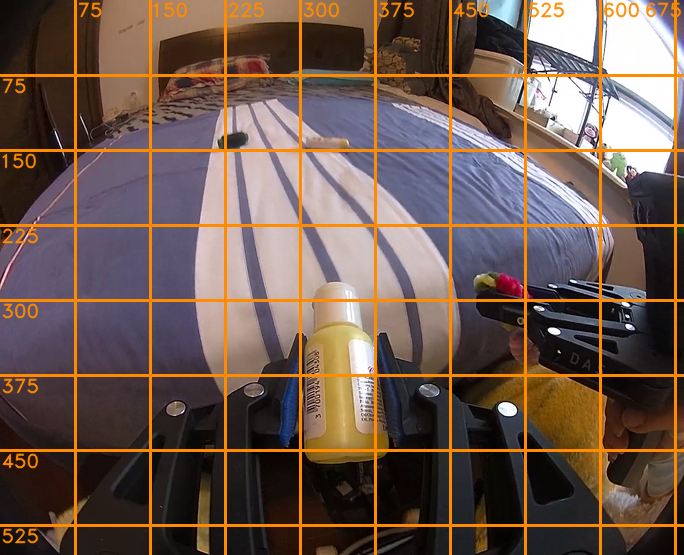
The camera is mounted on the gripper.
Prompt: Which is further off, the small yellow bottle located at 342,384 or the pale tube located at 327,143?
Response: The pale tube

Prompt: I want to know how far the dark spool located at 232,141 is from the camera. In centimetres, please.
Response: Approximately 38.3 cm

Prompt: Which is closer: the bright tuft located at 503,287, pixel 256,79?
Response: The bright tuft located at 503,287

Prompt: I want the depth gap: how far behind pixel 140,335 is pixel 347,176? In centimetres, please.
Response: Approximately 16.2 cm

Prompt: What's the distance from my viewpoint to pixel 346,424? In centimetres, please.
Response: Approximately 7.4 cm

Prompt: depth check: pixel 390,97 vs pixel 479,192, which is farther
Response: Pixel 390,97

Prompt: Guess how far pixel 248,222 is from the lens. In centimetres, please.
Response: Approximately 23.0 cm

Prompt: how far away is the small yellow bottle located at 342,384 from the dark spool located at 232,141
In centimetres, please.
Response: Approximately 44.4 cm

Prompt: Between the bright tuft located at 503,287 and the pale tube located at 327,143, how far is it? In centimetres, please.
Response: Approximately 32.8 cm

